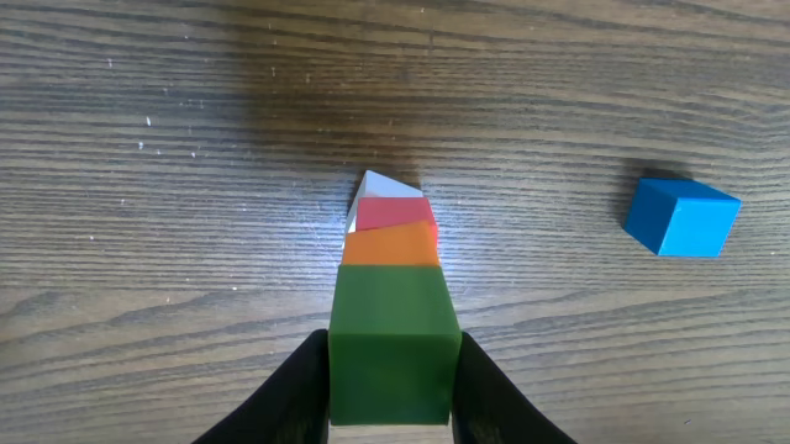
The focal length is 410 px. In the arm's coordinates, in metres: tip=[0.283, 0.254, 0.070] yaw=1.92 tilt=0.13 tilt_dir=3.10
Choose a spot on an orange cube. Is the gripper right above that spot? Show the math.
Orange cube: at (391, 248)
Where the gripper would land: (394, 350)
Error right in the picture ≈ 0.000 m
Error up in the picture ≈ 0.019 m
Picture right, in the arm's axes = (cos(yaw), sin(yaw)) = (cos(1.92), sin(1.92)) = (-0.342, 0.940)
Picture up, in the arm's axes = (-sin(yaw), cos(yaw)) = (-0.940, -0.342)
Move = error right × picture right + error up × picture up = 0.000 × (-0.342, 0.940) + 0.019 × (-0.940, -0.342) = (-0.018, -0.006) m
New position = tip + move = (0.283, 0.254) + (-0.018, -0.006) = (0.265, 0.248) m
Distance to move = √((-0.018)² + (-0.006)²) = 0.019 m
Lined up (within 0.02 m)? 0.019 < 0.02, so yes
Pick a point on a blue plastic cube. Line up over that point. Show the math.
Blue plastic cube: at (681, 215)
Where the gripper would land: (394, 350)
Error right in the picture ≈ 0.114 m
Error up in the picture ≈ 0.014 m
Picture right, in the arm's axes = (cos(yaw), sin(yaw)) = (cos(1.92), sin(1.92)) = (-0.342, 0.940)
Picture up, in the arm's axes = (-sin(yaw), cos(yaw)) = (-0.940, -0.342)
Move = error right × picture right + error up × picture up = 0.114 × (-0.342, 0.940) + 0.014 × (-0.940, -0.342) = (-0.052, 0.102) m
New position = tip + move = (0.283, 0.254) + (-0.052, 0.102) = (0.231, 0.356) m
Distance to move = √((-0.052)² + 0.102²) = 0.114 m
Lined up before the move (within 0.02 m)? 0.114 ≥ 0.02, so no
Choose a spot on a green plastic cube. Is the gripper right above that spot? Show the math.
Green plastic cube: at (393, 339)
Where the gripper would land: (394, 350)
Error right in the picture ≈ -0.002 m
Error up in the picture ≈ 0.016 m
Picture right, in the arm's axes = (cos(yaw), sin(yaw)) = (cos(1.92), sin(1.92)) = (-0.342, 0.940)
Picture up, in the arm's axes = (-sin(yaw), cos(yaw)) = (-0.940, -0.342)
Move = error right × picture right + error up × picture up = -0.002 × (-0.342, 0.940) + 0.016 × (-0.940, -0.342) = (-0.014, -0.007) m
New position = tip + move = (0.283, 0.254) + (-0.014, -0.007) = (0.269, 0.247) m
Distance to move = √((-0.014)² + (-0.007)²) = 0.016 m
Lined up (within 0.02 m)? 0.016 < 0.02, so yes
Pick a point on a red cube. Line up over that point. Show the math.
Red cube: at (395, 213)
Where the gripper would land: (394, 350)
Error right in the picture ≈ 0.001 m
Error up in the picture ≈ 0.020 m
Picture right, in the arm's axes = (cos(yaw), sin(yaw)) = (cos(1.92), sin(1.92)) = (-0.342, 0.940)
Picture up, in the arm's axes = (-sin(yaw), cos(yaw)) = (-0.940, -0.342)
Move = error right × picture right + error up × picture up = 0.001 × (-0.342, 0.940) + 0.020 × (-0.940, -0.342) = (-0.019, -0.006) m
New position = tip + move = (0.283, 0.254) + (-0.019, -0.006) = (0.264, 0.248) m
Distance to move = √((-0.019)² + (-0.006)²) = 0.01992 m
Lined up before the move (within 0.02 m)? 0.01992 < 0.02, so yes
